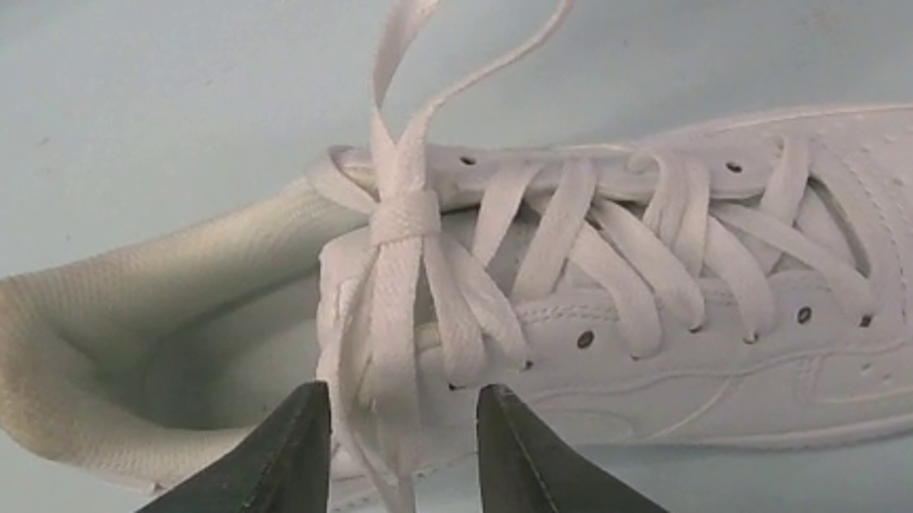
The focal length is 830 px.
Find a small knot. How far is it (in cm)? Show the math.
Pixel: (410, 216)
Edge pixels: (369, 226), (440, 209)
Size in pixels = √((440 − 369)² + (226 − 209)²) = 73 px
Actual size ≈ 1.4 cm
Distance = focal length × actual size ÷ size in pixels = 830 × 1.4 ÷ 73 = 15.9 cm
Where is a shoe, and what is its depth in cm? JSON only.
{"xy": [800, 275], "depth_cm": 17.3}
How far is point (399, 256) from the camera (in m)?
0.157
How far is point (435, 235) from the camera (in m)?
0.163
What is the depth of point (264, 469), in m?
0.102
